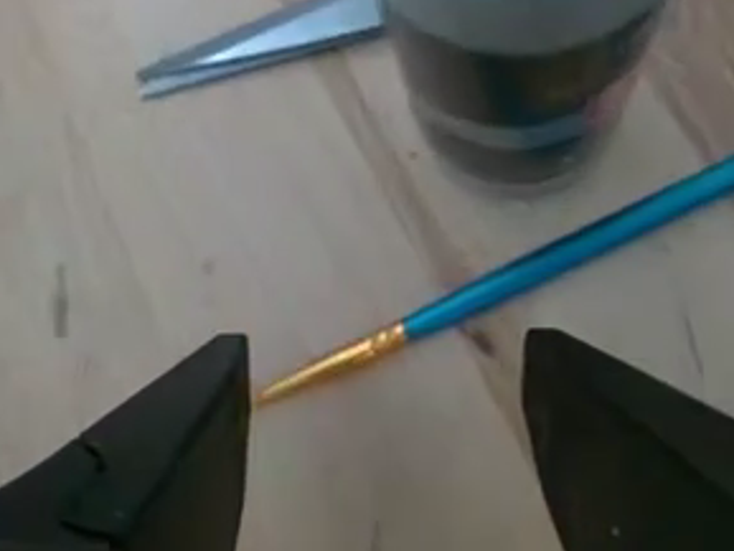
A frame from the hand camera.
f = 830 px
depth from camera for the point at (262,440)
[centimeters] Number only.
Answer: 14.0
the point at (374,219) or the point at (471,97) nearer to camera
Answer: point at (471,97)
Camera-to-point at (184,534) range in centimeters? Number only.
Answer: 7.3
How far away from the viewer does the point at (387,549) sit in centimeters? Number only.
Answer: 13.5
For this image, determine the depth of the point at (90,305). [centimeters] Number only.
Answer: 14.9
